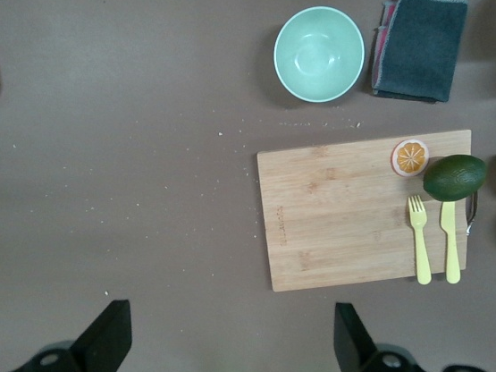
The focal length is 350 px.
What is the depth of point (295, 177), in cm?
53.5
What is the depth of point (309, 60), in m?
0.495
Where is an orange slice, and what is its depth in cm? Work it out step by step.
Pixel: (410, 156)
Opposite edges: (391, 157), (428, 157)
Apparent span = 428 - 391 = 37 px
Physical span ≈ 5.6 cm
Distance = focal length · physical span / apparent span = 350 · 5.6 / 37 = 53.0 cm
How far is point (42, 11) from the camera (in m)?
0.486
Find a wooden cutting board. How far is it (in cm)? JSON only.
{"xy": [334, 198], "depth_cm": 54.3}
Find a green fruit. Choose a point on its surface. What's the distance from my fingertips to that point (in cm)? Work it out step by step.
Where the fingertips would meet: at (235, 310), depth ≈ 16.4 cm
Green fruit: at (454, 176), depth ≈ 48.0 cm
Forward = object depth - fingertip depth = 48.0 - 16.4 = 31.6 cm
Right of the fingertips ≈ 28.4 cm
Down from the fingertips ≈ -7.1 cm
Straight-line distance = √(forward² + right² + down²) = √(31.6² + 28.4² + (-7.1)²) = 43.1 cm
